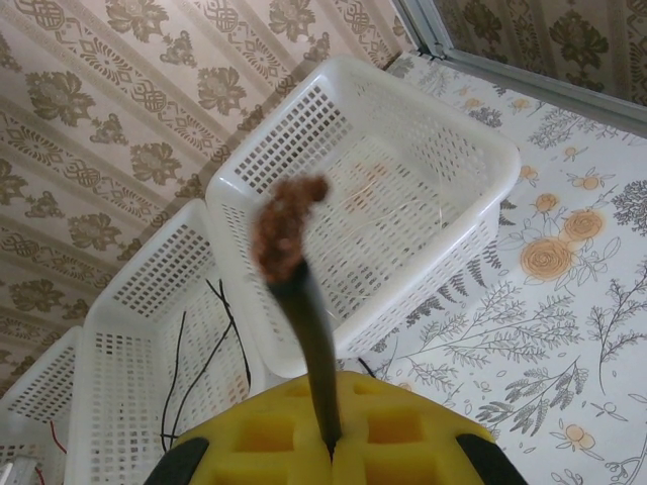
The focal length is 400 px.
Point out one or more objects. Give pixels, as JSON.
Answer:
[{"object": "black cable", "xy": [304, 323]}]

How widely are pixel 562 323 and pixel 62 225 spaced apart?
0.62m

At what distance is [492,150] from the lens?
0.989ft

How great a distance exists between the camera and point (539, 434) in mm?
285

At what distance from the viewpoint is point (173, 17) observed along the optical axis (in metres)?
0.48

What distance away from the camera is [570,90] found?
17.43 inches

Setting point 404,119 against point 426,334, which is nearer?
point 426,334

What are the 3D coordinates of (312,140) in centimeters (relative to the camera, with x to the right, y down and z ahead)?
(-1.9, -14.4, 56.3)

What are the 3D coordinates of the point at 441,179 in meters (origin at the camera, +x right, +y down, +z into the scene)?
(0.126, -0.069, 0.432)

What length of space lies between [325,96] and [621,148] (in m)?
0.34

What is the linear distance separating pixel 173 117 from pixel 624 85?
53.6 cm

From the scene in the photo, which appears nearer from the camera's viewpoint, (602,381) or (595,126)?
(602,381)

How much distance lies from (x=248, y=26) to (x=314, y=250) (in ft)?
1.01

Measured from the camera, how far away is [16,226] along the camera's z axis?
0.54 meters

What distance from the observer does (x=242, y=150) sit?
0.54m

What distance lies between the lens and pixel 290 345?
35.3 cm

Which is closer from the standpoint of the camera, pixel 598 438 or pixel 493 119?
pixel 598 438

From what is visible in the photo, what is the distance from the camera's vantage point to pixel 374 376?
38.5 cm
